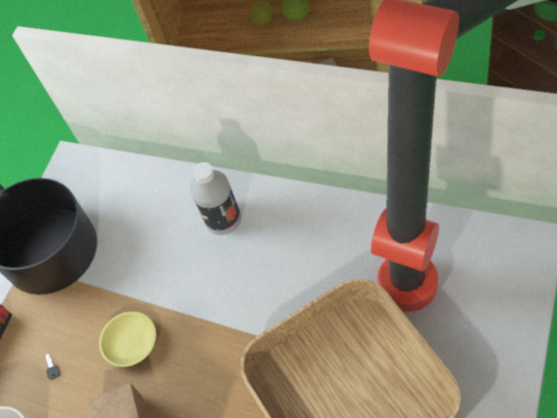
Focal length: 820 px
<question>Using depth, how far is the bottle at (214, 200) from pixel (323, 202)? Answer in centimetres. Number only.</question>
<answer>19.3</answer>
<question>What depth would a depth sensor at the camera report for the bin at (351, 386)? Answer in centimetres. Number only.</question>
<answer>117.5</answer>
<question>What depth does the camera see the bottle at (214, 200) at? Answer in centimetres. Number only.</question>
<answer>126.4</answer>
